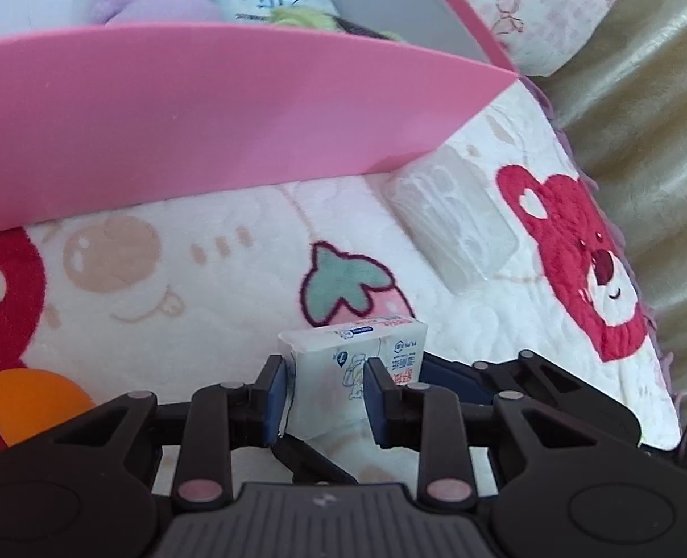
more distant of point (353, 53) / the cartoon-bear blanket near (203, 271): the cartoon-bear blanket near (203, 271)
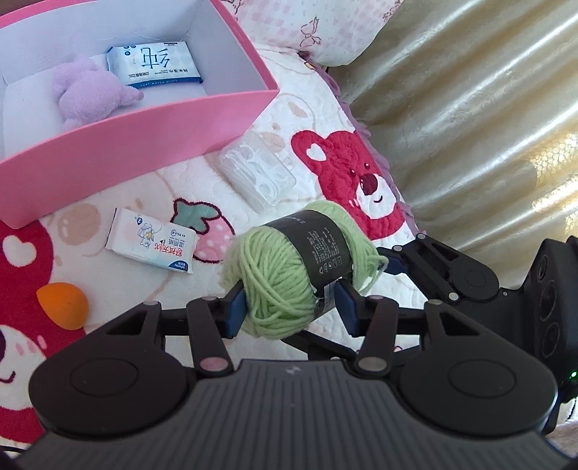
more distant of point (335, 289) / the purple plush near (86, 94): the purple plush near (86, 94)
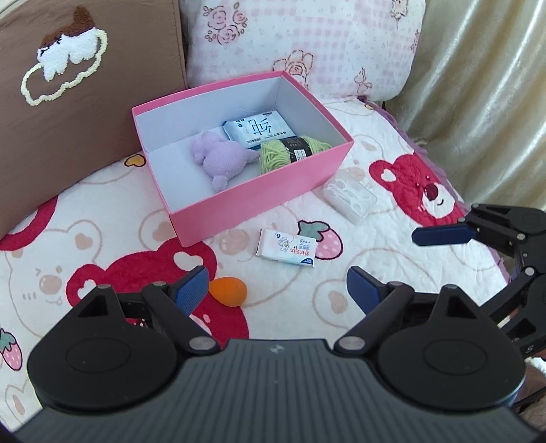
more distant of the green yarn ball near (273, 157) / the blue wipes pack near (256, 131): the blue wipes pack
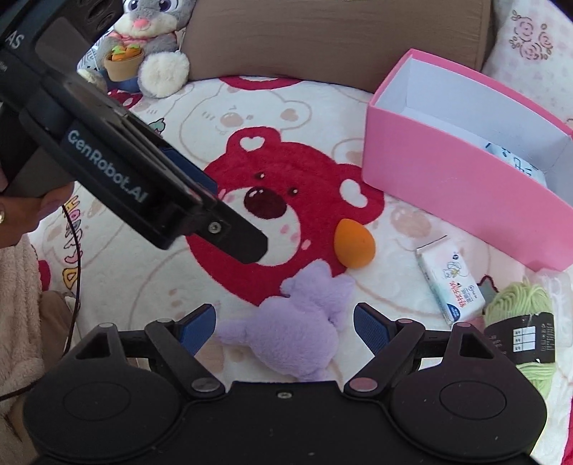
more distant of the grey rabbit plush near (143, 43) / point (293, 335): the grey rabbit plush near (143, 43)
